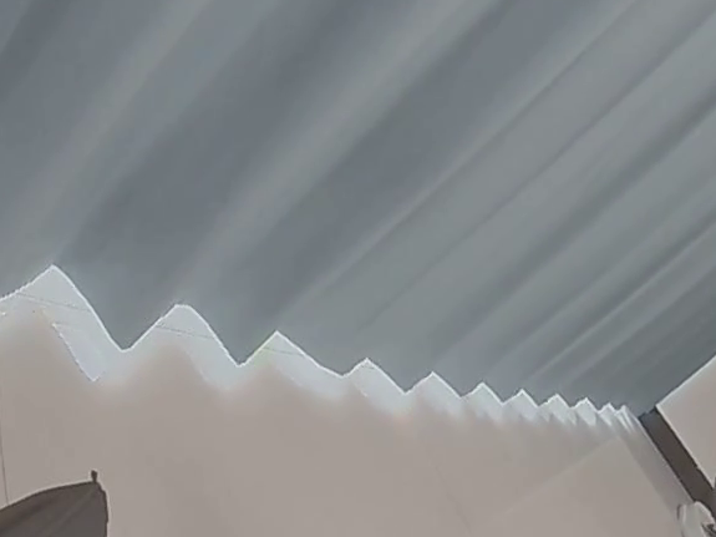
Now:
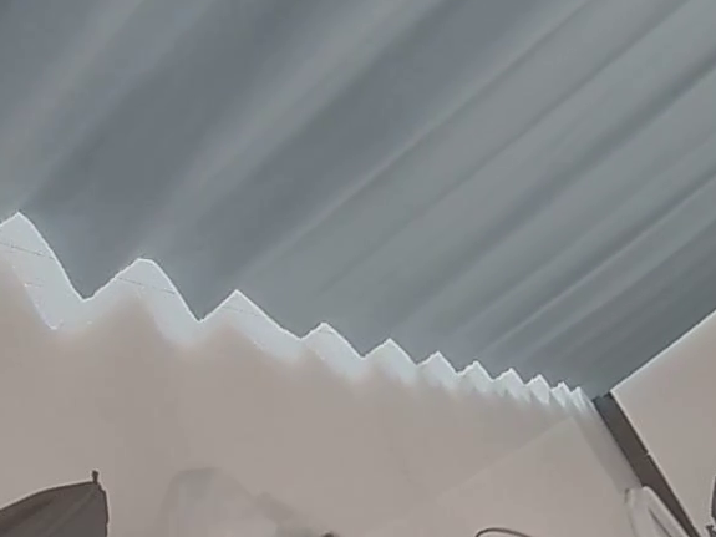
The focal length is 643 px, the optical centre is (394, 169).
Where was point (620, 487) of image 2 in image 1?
[671, 505]
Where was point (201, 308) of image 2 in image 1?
[241, 352]
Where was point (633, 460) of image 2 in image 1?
[683, 476]
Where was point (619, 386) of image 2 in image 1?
[664, 402]
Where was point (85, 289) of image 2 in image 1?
[124, 340]
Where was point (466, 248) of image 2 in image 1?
[504, 276]
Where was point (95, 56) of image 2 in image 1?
[123, 110]
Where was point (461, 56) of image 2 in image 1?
[491, 85]
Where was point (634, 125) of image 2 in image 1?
[668, 141]
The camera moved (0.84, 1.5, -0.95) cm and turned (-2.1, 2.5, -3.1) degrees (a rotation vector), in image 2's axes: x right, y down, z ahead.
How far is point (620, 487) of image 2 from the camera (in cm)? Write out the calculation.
Match in image 1: (671, 505)
Lens distortion: too large to triangulate
Depth ≈ 199.1 cm
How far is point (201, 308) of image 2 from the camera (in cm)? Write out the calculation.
Match in image 1: (241, 352)
Lens distortion: too large to triangulate
Depth ≈ 90.9 cm
